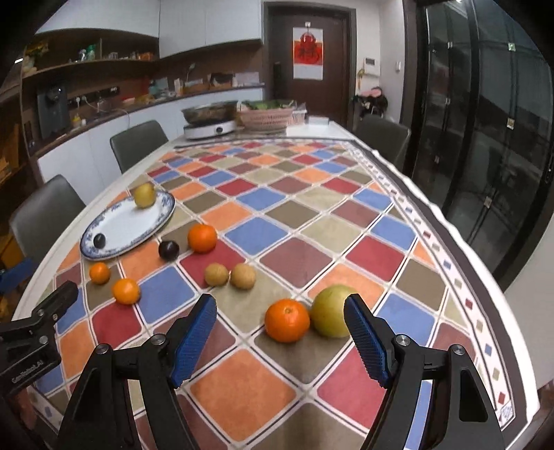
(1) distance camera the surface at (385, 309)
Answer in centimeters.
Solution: 20.2 centimeters
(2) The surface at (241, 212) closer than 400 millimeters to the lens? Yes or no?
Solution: yes
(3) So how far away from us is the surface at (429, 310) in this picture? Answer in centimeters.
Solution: 19.3 centimeters
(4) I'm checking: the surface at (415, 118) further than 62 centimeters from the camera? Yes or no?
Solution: yes
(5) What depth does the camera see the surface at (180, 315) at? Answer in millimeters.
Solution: 199 millimeters
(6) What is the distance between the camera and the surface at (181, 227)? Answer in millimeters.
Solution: 319 millimeters
